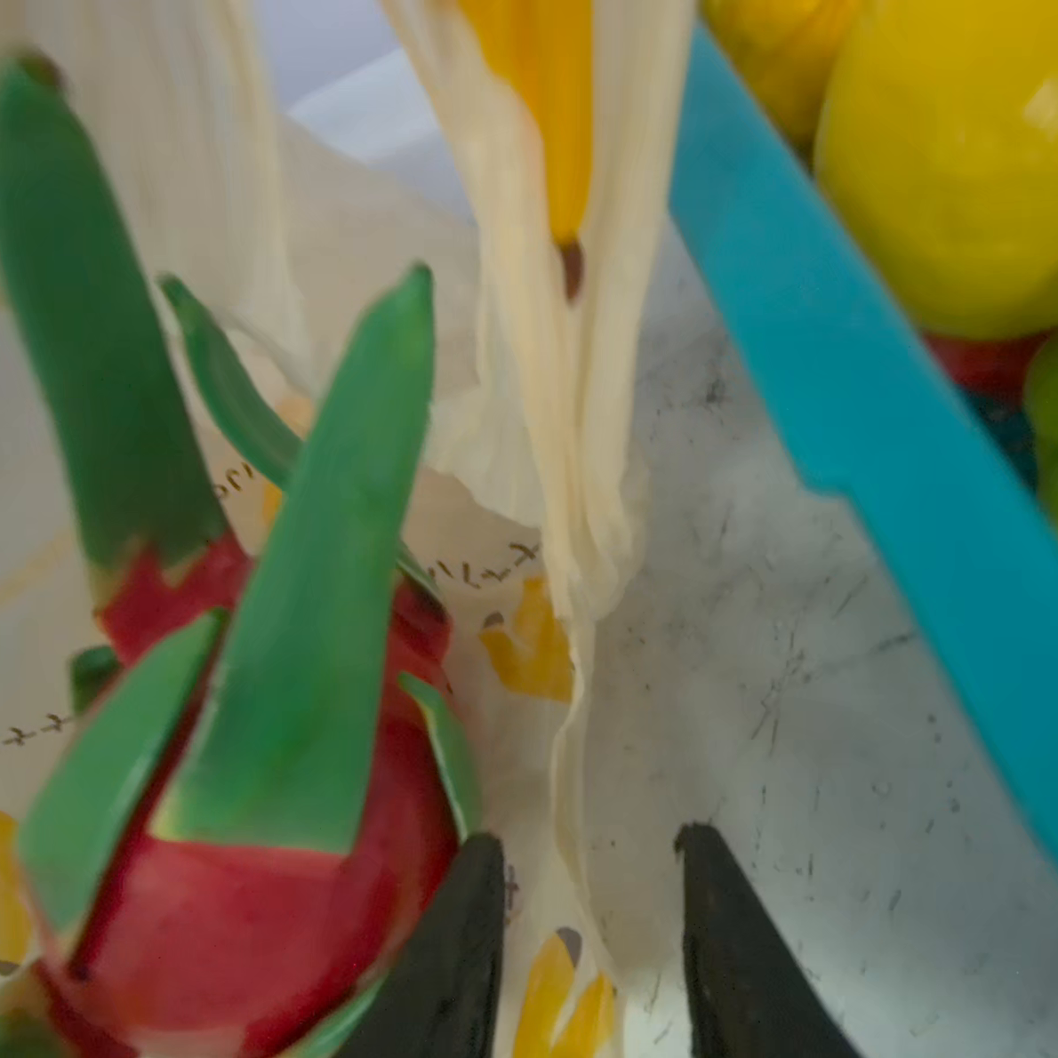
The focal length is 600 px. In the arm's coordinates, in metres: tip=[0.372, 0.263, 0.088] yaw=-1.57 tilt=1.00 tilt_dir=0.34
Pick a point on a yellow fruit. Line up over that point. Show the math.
Yellow fruit: at (1030, 127)
Where the gripper would land: (700, 844)
Gap right in the picture ≈ 0.078 m
Gap up in the picture ≈ 0.079 m
Picture right, in the arm's axes = (cos(yaw), sin(yaw)) = (cos(-1.57), sin(-1.57)) = (0.001, -1.000)
Picture up, in the arm's axes = (-sin(yaw), cos(yaw)) = (1.000, 0.001)
Move = gap right · picture right + gap up · picture up = 0.078 · (0.001, -1.000) + 0.079 · (1.000, 0.001) = (0.079, -0.078) m
New position = tip + move = (0.372, 0.263) + (0.079, -0.078) = (0.451, 0.185) m
Length of the move = √(0.079² + (-0.078)²) = 0.111 m
Lined up before the move (within 0.02 m)? 0.111 ≥ 0.02, so no
